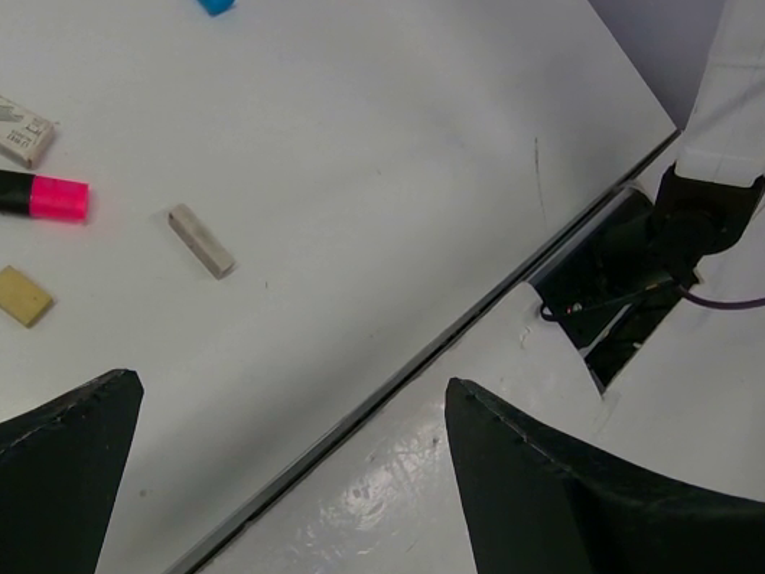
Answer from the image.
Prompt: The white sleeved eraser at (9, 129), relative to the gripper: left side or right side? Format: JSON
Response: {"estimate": "left"}

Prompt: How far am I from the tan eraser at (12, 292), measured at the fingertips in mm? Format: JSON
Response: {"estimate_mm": 253}

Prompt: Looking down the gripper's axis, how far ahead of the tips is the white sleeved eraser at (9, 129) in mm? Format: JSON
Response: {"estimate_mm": 233}

